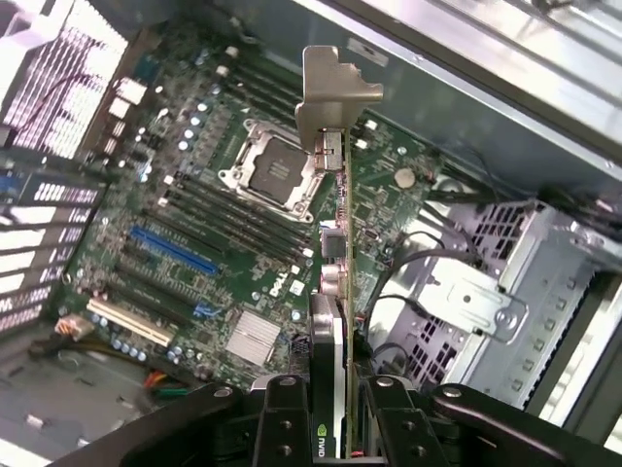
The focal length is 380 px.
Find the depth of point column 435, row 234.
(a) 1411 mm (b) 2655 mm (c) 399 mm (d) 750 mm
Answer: c
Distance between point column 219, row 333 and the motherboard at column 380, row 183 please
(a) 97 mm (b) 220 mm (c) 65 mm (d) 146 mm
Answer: b
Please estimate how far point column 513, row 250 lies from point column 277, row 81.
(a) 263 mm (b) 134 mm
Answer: a
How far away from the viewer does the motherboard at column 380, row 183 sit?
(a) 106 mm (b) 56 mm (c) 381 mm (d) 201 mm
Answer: c
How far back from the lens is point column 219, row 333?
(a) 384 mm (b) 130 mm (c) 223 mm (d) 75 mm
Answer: a
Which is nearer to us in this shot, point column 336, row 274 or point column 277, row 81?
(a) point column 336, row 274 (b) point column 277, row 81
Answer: a
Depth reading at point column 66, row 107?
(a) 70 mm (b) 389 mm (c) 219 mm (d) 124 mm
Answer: b
